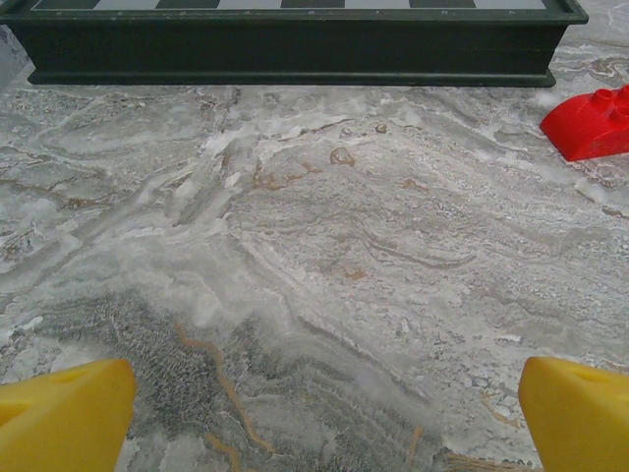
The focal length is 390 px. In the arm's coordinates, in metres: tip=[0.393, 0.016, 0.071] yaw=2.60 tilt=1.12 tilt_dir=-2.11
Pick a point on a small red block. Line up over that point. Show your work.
Small red block: at (588, 127)
Spot straight below the gripper: (326, 432)
Error right in the image ~ 0.140 m
Error up in the image ~ 0.143 m
Image right, in the arm's axes = (cos(yaw), sin(yaw)) = (cos(2.60), sin(2.60)) = (-0.857, 0.516)
Image up, in the arm's axes = (-sin(yaw), cos(yaw)) = (-0.516, -0.857)
Move = error right * image right + error up * image up = 0.140 * (-0.857, 0.516) + 0.143 * (-0.516, -0.857) = (-0.194, -0.050) m
Target = tip + move = (0.393, 0.016) + (-0.194, -0.050) = (0.199, -0.034) m
Distance to move = sqrt((-0.194)**2 + (-0.050)**2) = 0.200 m
Lined up before the move (within 0.02 m)? 0.200 >= 0.02, so no
